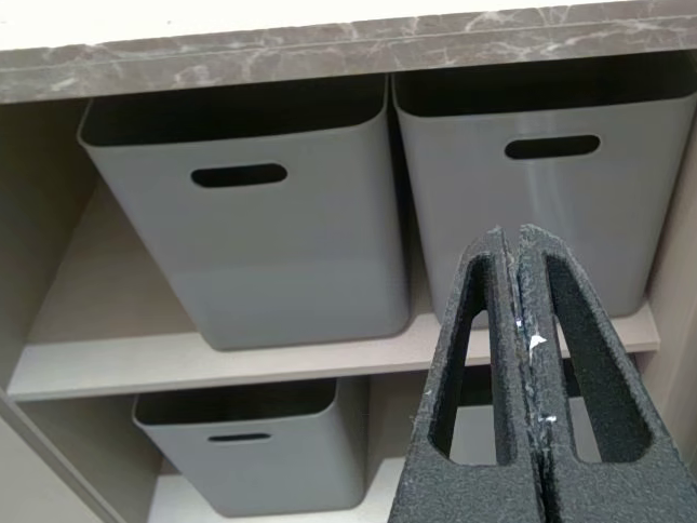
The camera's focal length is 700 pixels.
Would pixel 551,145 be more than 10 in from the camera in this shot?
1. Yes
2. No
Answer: 1
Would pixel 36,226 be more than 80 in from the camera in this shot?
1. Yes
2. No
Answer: 2
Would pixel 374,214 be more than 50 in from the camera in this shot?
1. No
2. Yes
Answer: 1
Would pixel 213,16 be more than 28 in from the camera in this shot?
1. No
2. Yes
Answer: 1
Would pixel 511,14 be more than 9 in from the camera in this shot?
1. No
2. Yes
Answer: 2
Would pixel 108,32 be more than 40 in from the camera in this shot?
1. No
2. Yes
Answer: 1
